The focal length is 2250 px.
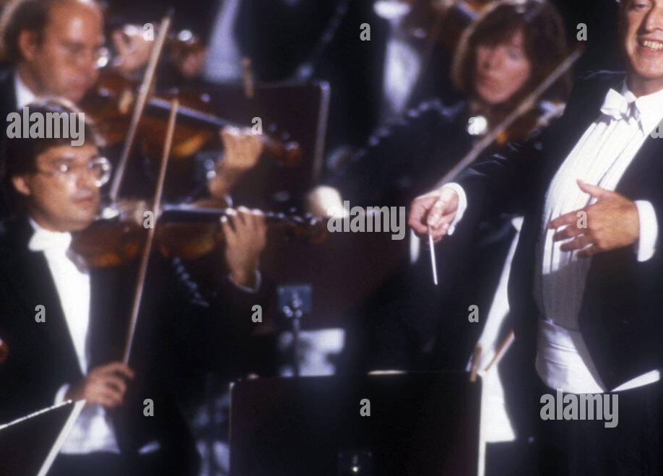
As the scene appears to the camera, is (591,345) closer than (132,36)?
Yes

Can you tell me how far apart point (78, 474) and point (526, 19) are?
1.77m

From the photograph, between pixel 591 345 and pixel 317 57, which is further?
pixel 317 57

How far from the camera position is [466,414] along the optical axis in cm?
546

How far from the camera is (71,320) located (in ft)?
20.1

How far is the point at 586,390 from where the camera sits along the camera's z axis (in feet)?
17.8

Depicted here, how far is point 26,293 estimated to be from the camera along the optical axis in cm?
609

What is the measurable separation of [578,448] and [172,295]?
1.33 meters

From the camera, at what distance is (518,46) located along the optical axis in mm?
6309

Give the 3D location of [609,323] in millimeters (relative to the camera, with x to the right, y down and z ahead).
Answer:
(655, 201, 5306)

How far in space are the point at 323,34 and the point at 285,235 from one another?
0.93 metres

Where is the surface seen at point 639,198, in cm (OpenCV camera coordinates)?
(73, -9, 534)

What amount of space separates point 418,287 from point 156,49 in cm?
113

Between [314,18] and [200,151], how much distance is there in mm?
659

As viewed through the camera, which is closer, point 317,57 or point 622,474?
point 622,474

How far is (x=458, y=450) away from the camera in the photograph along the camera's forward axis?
18.0 ft

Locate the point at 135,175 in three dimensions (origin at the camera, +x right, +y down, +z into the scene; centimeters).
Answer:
(-56, -18, 641)

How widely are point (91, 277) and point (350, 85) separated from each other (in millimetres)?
1061

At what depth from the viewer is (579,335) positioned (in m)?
5.44

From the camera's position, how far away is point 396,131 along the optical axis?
655cm

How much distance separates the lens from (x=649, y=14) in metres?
5.47
